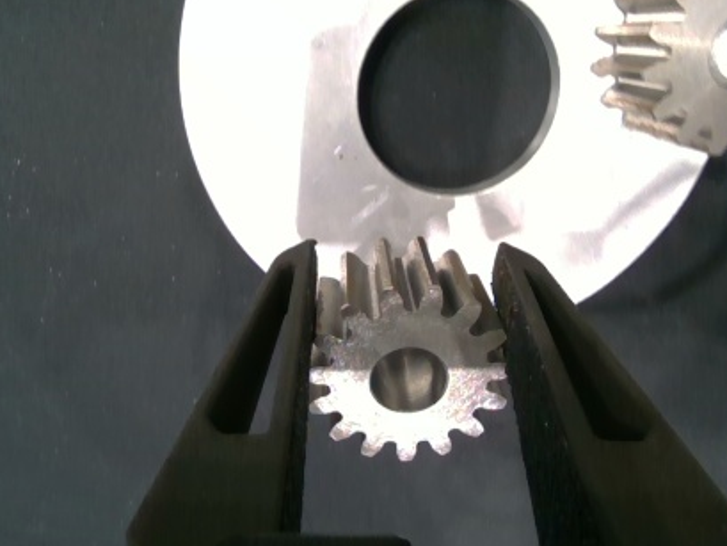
Question: Estimate the distance from the camera to the point at x=383, y=283.
Answer: 114 millimetres

Question: Estimate the distance from the camera to the carrier disc near x=267, y=139.
Answer: 145 millimetres

Question: Estimate the distance from the camera to the planetary gear near x=407, y=360.
Answer: 115 millimetres

